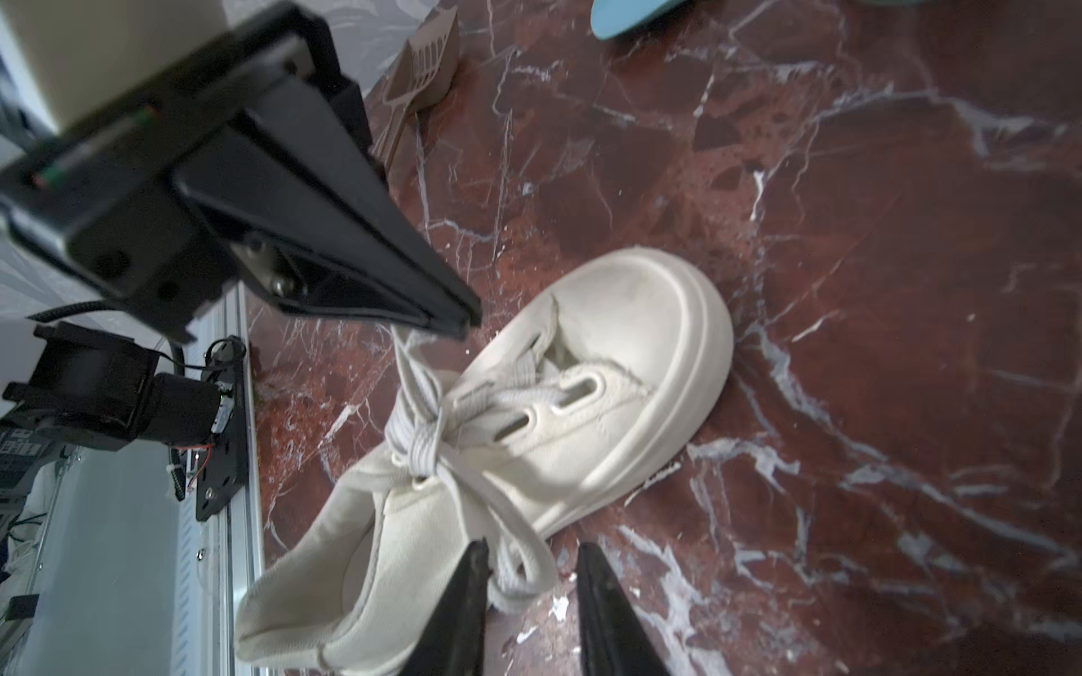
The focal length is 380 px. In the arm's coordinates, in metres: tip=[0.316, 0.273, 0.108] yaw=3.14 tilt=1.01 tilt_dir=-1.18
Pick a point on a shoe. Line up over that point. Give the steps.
Shoe: at (520, 442)
Spot straight below the gripper: (637, 544)
Offset right in the picture ≈ -0.026 m
Offset up in the picture ≈ 0.036 m
Picture right, in the arm's axes = (cos(yaw), sin(yaw)) = (cos(3.14), sin(3.14)) = (-1.000, 0.002)
Picture up, in the arm's axes = (-sin(yaw), cos(yaw)) = (-0.002, -1.000)
Move = offset right × picture right + offset up × picture up = -0.026 × (-1.000, 0.002) + 0.036 × (-0.002, -1.000) = (0.026, -0.036) m
New position = tip + move = (0.316, 0.273) + (0.026, -0.036) = (0.342, 0.237) m
Distance to move = √(0.026² + (-0.036)²) = 0.044 m
Lined up to begin with (within 0.02 m)? 0.044 ≥ 0.02, so no
